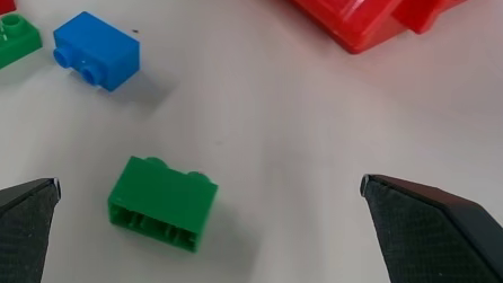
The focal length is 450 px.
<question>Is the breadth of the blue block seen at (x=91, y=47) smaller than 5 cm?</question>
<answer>Yes</answer>
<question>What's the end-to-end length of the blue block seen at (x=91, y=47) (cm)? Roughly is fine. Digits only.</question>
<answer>4</answer>
